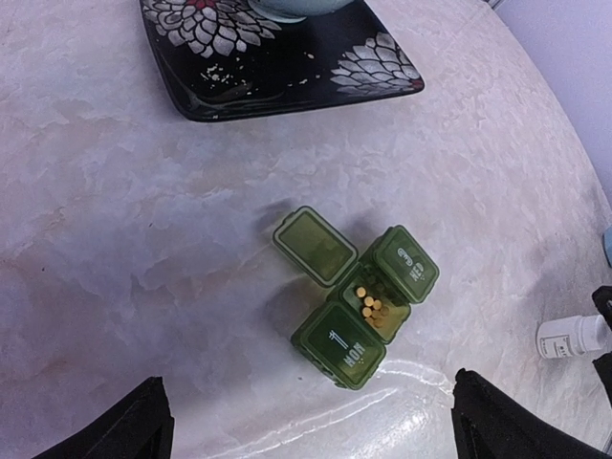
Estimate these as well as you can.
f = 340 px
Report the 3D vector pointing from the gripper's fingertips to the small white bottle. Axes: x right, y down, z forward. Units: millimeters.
209, 35, 111
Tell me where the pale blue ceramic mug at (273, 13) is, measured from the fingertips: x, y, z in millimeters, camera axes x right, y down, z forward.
-27, -212, 123
